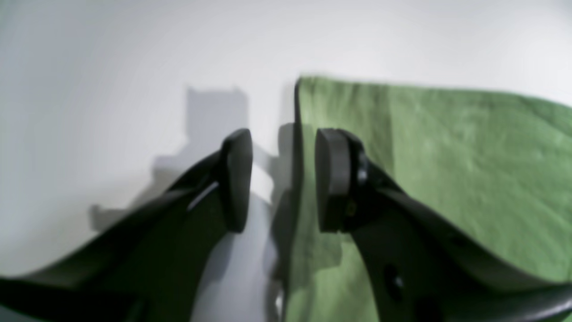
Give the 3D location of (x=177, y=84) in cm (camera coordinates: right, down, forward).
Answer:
(-7.7, -5.4, 16.5)

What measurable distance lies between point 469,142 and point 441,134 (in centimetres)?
1.7

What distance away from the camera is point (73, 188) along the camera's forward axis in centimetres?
15.5

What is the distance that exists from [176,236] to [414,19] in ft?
0.647

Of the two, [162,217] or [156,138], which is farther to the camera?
[156,138]

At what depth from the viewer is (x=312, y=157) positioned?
5.89 inches

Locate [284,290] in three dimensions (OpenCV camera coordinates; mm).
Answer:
(-3, 74, 142)

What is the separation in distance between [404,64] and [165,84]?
0.533ft

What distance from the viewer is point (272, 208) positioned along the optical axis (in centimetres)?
15.1

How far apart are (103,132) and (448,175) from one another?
223 millimetres

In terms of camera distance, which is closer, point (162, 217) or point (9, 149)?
point (162, 217)

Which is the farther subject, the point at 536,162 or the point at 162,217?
the point at 536,162

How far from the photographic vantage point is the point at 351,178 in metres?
0.085

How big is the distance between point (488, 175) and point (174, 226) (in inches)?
6.75

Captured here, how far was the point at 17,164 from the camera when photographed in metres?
0.158

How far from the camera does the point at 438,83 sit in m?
0.160

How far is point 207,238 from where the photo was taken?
0.278 feet

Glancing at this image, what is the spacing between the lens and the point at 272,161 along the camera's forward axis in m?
0.155

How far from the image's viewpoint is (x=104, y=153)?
15.9 centimetres

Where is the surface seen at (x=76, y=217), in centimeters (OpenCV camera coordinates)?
(-13.6, 3.4, 15.2)

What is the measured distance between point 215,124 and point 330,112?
0.075 metres
